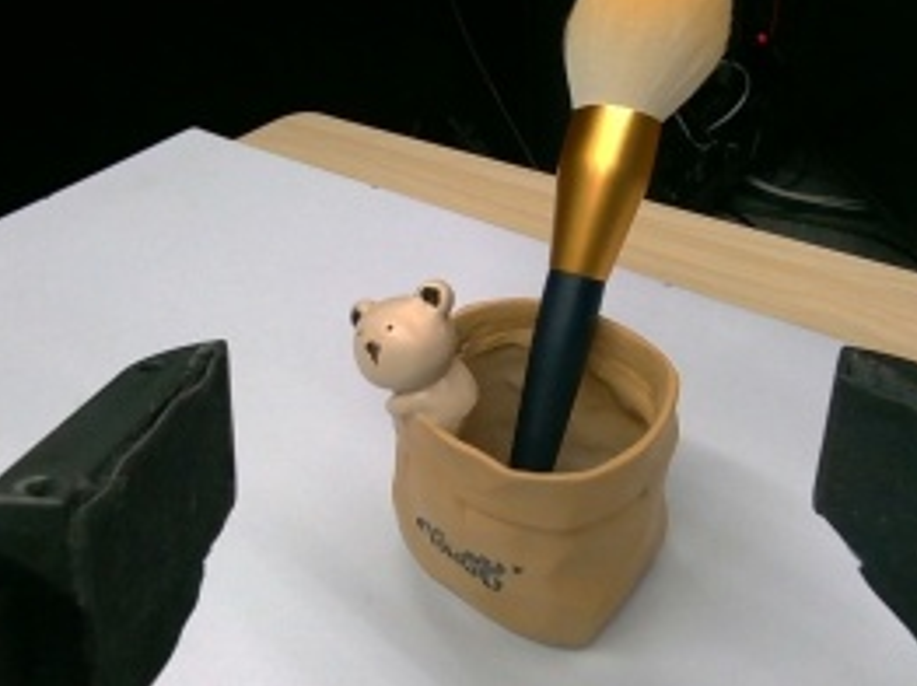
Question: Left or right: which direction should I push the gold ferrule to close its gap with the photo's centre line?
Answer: left

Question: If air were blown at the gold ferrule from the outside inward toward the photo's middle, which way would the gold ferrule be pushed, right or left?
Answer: left

